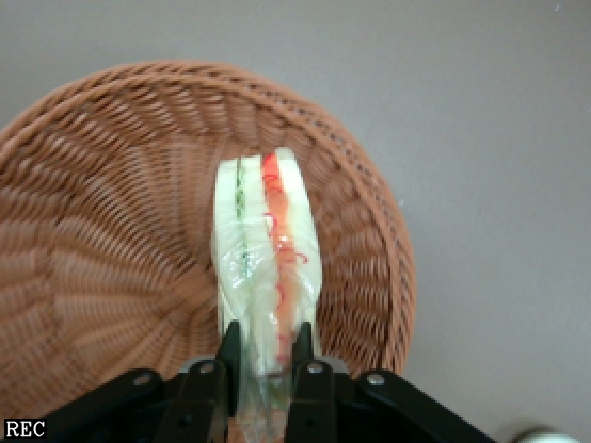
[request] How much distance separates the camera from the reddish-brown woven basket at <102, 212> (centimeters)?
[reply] Its depth is about 25.8 centimetres.
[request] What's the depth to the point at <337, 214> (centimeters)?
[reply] Roughly 24.5 centimetres from the viewpoint.
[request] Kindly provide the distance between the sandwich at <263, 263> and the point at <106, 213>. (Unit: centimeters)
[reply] ~16.3 centimetres
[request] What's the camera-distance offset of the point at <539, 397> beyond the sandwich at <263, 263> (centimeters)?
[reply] Just about 13.5 centimetres.
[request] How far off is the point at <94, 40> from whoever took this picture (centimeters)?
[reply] 25.9 centimetres from the camera.
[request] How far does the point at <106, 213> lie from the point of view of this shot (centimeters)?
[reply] Its depth is about 26.0 centimetres.
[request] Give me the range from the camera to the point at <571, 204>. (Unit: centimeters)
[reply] 27.9 centimetres from the camera.
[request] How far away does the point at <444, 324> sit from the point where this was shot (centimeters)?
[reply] Its depth is about 28.5 centimetres.
